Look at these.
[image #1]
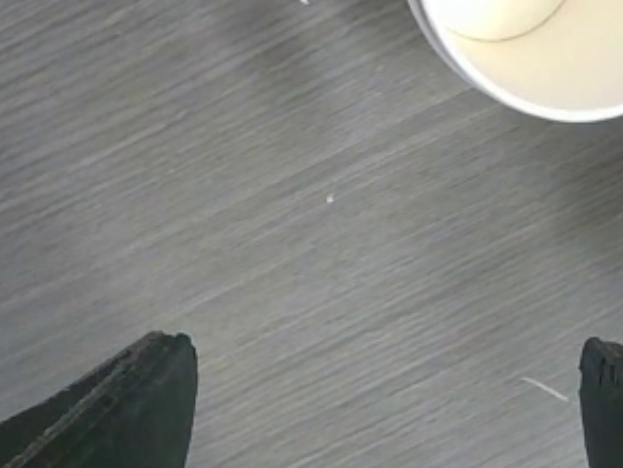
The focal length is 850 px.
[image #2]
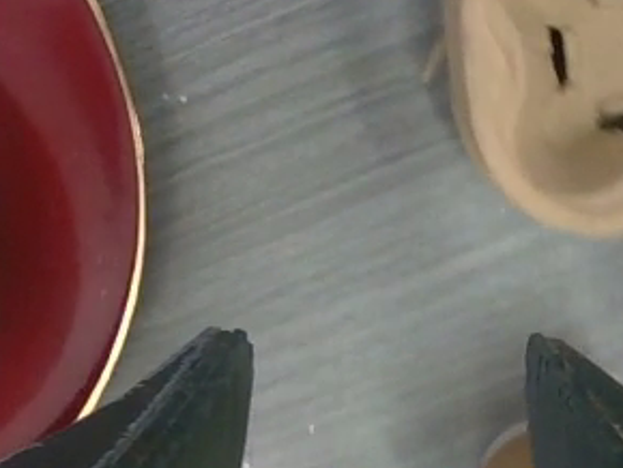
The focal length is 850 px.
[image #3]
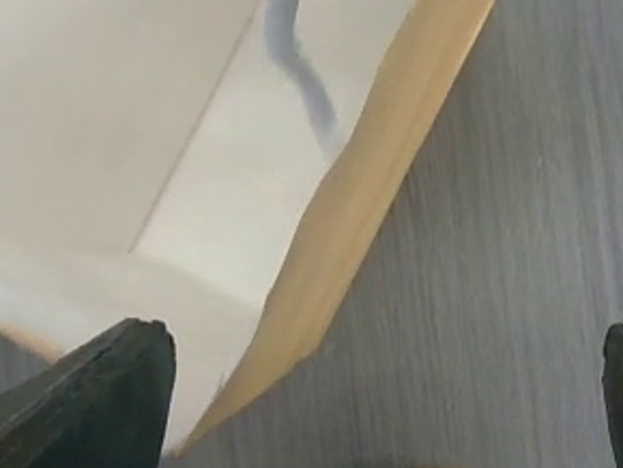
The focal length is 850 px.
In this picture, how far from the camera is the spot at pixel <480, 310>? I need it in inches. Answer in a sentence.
The spot at pixel <480, 310> lies at roughly 16.7 inches from the camera.

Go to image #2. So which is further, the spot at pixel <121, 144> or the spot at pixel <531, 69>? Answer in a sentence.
Comparing how far the spot at pixel <121, 144> and the spot at pixel <531, 69> are from the camera, the farther is the spot at pixel <121, 144>.

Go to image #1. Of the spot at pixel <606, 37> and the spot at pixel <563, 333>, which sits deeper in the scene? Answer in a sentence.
Comparing the spot at pixel <563, 333> and the spot at pixel <606, 37>, the more distant object is the spot at pixel <563, 333>.

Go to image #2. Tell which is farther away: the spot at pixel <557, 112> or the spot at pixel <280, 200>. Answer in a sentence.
Of the spot at pixel <557, 112> and the spot at pixel <280, 200>, the more distant from the viewpoint is the spot at pixel <280, 200>.

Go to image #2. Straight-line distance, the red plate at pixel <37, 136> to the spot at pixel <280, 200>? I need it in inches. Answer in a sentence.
The segment joining the red plate at pixel <37, 136> and the spot at pixel <280, 200> has a length of 3.6 inches.

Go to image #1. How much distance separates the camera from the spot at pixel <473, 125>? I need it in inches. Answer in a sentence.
The spot at pixel <473, 125> lies at roughly 12.5 inches from the camera.

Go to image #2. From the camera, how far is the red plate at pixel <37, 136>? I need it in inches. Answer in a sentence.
The distance between the camera and the red plate at pixel <37, 136> comes out to 12.7 inches.

